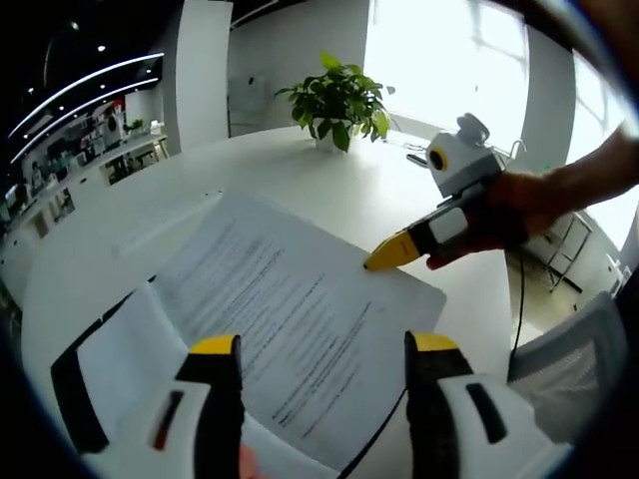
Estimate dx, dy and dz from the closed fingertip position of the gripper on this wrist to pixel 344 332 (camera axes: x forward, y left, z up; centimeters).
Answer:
(5.0, -1.6, -2.1)

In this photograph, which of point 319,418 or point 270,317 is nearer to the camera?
point 319,418

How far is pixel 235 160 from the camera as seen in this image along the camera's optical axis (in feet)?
2.023

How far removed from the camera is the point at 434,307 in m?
0.166

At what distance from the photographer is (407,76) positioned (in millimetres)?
1571

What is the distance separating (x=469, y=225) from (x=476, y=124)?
0.103 metres

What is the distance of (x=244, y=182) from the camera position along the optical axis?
46.9cm

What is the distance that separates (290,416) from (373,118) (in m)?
0.824

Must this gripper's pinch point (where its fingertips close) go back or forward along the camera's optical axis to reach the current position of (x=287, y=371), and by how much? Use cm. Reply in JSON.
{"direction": "forward", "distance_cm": 3.1}

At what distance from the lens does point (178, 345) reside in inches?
5.97

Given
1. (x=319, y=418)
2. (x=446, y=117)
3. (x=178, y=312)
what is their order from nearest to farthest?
(x=319, y=418) → (x=178, y=312) → (x=446, y=117)

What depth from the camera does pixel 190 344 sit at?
15.6 cm

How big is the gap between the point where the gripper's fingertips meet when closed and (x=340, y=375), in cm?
6.0

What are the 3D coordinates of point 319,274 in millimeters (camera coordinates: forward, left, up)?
(201, 2, -34)

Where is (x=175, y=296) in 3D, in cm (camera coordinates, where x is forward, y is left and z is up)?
(19.3, 17.0, -6.6)

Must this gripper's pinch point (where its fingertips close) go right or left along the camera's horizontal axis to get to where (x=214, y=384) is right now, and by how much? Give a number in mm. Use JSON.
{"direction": "left", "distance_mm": 44}

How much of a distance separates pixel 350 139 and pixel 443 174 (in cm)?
52.5

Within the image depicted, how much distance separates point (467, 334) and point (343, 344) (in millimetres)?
161

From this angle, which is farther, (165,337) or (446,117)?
(446,117)

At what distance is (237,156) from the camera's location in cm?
65.3

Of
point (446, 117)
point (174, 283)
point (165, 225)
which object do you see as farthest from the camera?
point (446, 117)

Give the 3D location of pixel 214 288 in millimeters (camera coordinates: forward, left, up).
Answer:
(205, 119, -55)

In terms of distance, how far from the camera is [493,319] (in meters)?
0.200

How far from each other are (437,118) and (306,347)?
2.338 m

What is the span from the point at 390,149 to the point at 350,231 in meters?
0.721

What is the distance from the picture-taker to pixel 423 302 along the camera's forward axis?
0.169 meters

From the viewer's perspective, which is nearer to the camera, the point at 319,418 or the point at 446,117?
the point at 319,418
